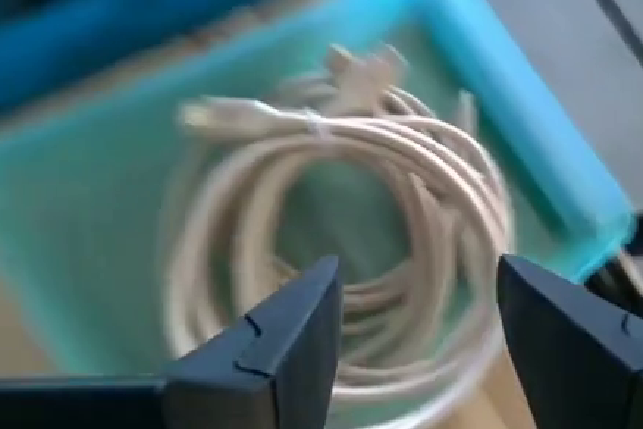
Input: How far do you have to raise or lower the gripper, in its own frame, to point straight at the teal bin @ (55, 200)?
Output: Down 3.2cm.
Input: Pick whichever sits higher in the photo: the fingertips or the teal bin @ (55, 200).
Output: The teal bin @ (55, 200).
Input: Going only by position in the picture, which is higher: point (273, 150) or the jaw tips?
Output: Point (273, 150).
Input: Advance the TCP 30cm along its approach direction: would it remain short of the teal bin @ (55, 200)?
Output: No.
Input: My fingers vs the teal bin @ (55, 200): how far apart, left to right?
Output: Left 17.7cm.
